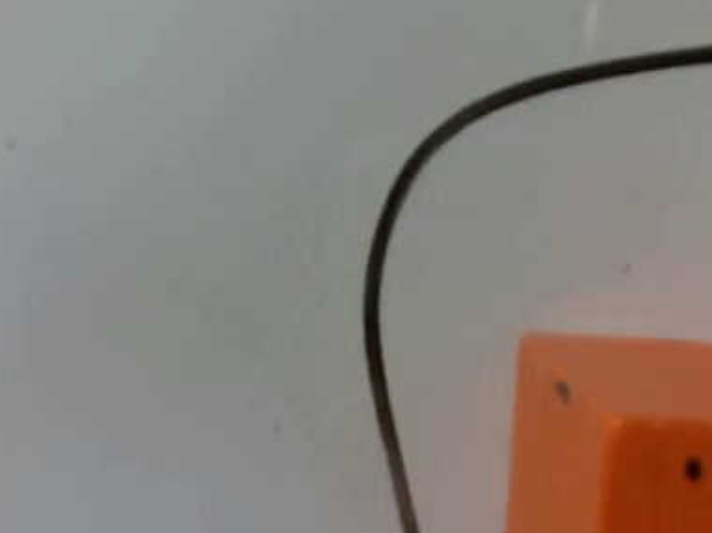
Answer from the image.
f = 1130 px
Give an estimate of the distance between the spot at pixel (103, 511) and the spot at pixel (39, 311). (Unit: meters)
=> around 0.027 m
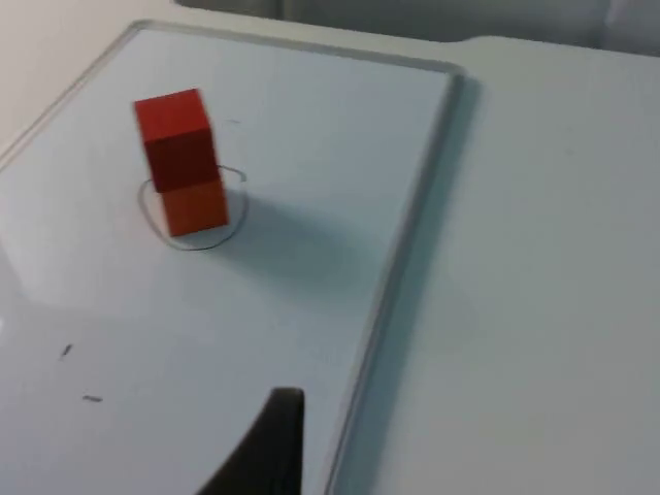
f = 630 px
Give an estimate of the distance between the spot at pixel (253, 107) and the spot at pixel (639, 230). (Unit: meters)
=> around 0.370 m
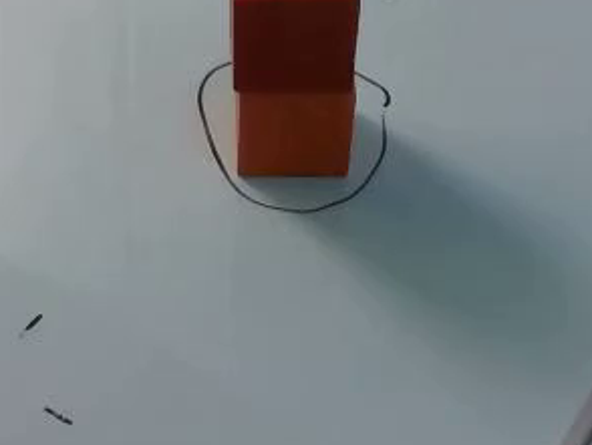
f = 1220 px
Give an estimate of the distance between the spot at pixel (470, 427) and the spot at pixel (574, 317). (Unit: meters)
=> around 0.071 m
